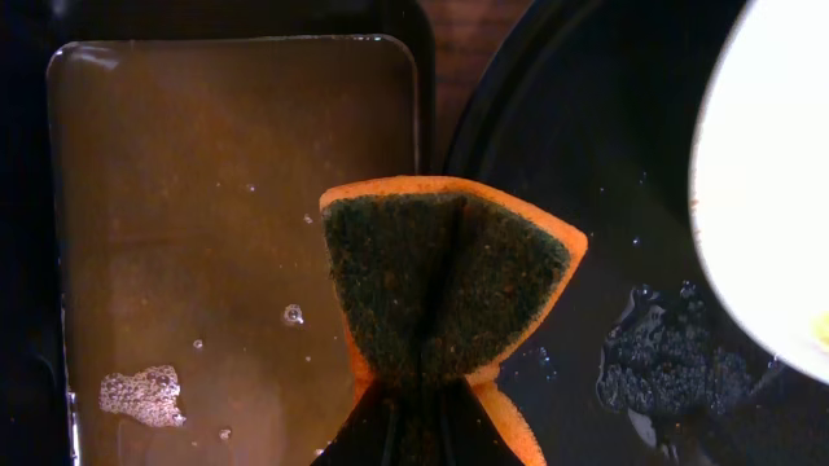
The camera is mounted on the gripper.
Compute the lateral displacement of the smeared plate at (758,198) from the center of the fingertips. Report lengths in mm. 156 mm right or so.
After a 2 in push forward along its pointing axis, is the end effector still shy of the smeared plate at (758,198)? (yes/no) yes
